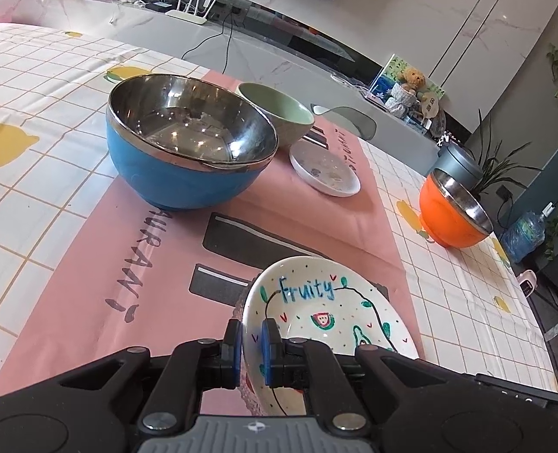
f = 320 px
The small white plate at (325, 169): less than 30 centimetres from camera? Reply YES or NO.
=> NO
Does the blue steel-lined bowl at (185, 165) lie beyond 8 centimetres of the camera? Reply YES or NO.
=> YES
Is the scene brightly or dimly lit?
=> Brightly
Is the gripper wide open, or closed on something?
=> Closed on something
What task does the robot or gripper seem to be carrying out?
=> Moving a plate
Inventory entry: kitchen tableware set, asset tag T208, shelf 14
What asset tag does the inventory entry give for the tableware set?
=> T208
